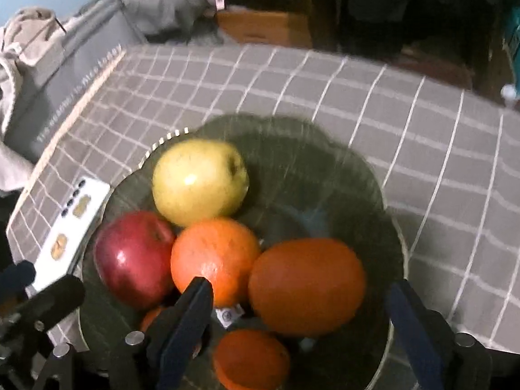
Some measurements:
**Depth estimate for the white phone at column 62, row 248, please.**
23.1 cm

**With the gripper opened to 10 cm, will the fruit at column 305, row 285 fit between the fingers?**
yes

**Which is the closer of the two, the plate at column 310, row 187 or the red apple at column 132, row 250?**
the red apple

